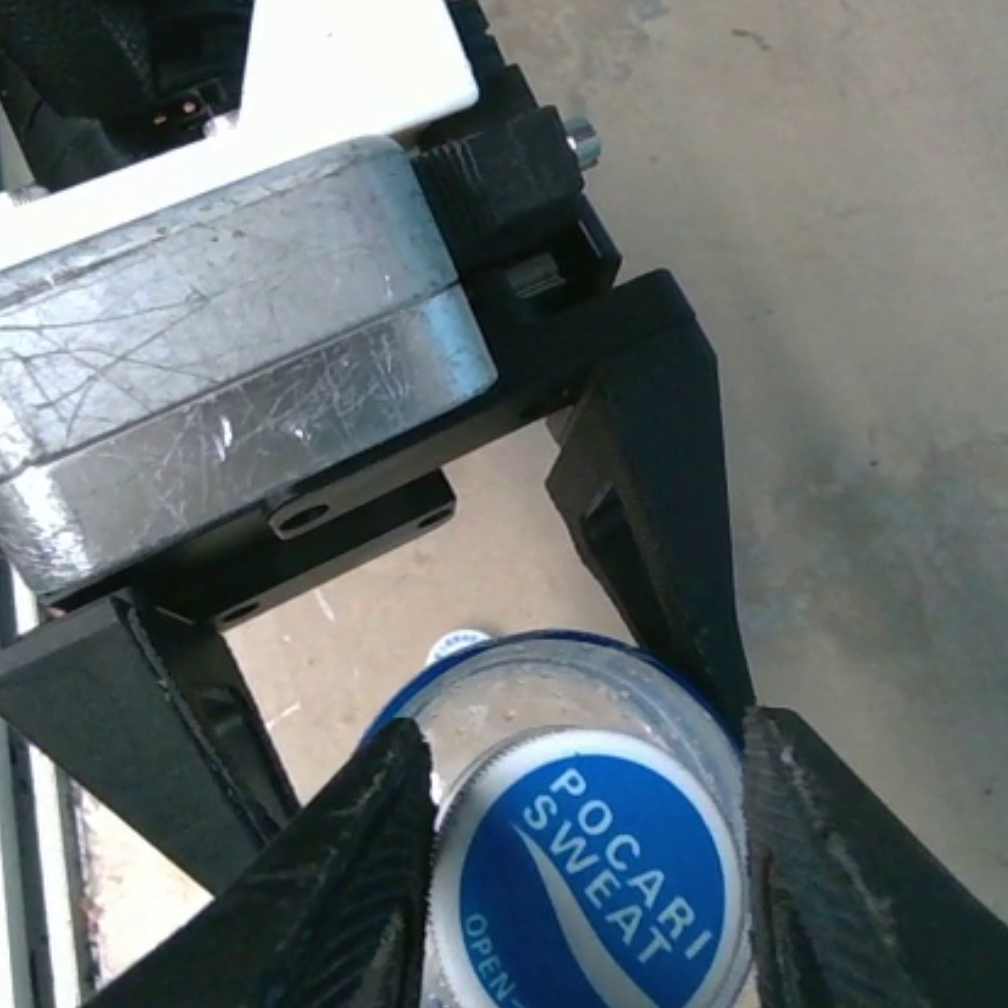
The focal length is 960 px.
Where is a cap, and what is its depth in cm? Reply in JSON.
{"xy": [589, 874], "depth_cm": 8.7}
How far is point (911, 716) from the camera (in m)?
0.356
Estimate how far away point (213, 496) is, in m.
0.073
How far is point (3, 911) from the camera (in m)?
0.319
